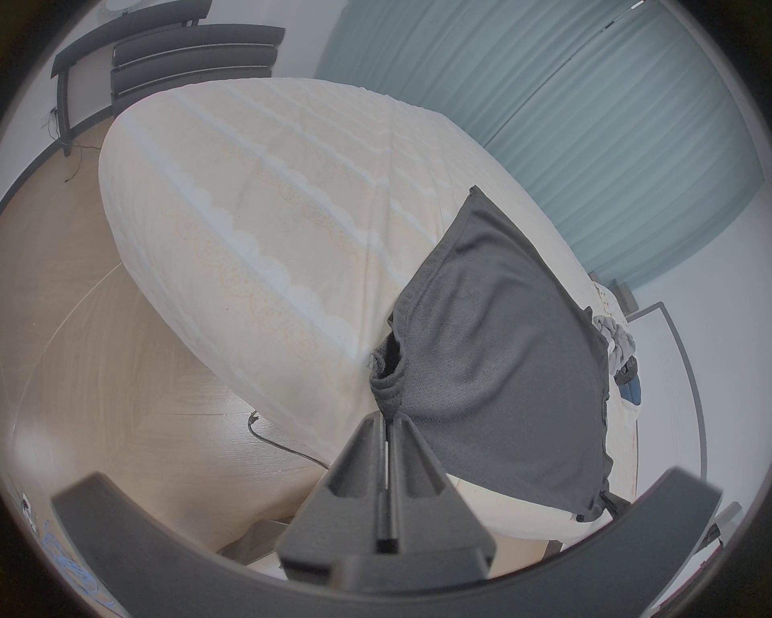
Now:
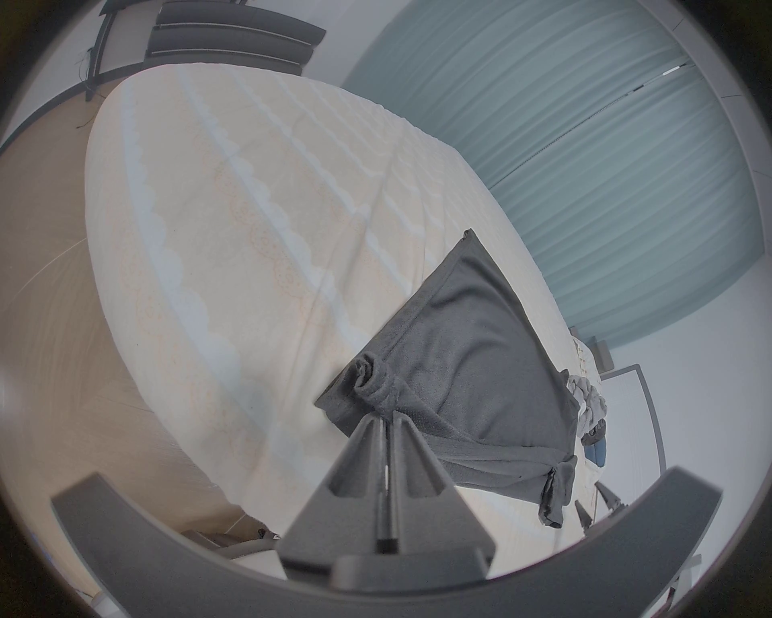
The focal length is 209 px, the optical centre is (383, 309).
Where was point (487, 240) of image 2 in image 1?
[491, 194]
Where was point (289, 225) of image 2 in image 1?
[330, 201]
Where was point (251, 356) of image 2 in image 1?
[330, 298]
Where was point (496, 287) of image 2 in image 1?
[508, 234]
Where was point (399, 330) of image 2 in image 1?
[436, 270]
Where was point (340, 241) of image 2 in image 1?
[372, 208]
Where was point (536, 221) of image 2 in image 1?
[537, 170]
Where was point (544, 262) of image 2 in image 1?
[552, 211]
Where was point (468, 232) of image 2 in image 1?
[473, 188]
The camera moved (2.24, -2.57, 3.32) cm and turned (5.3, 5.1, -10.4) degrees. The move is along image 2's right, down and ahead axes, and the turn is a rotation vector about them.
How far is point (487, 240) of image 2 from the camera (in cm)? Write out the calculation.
In image 1: (491, 194)
Lens distortion: too large to triangulate
Depth by eye ≈ 44.5 cm
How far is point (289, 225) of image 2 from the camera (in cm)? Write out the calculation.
In image 1: (330, 201)
Lens distortion: too large to triangulate
Depth by eye ≈ 13.3 cm
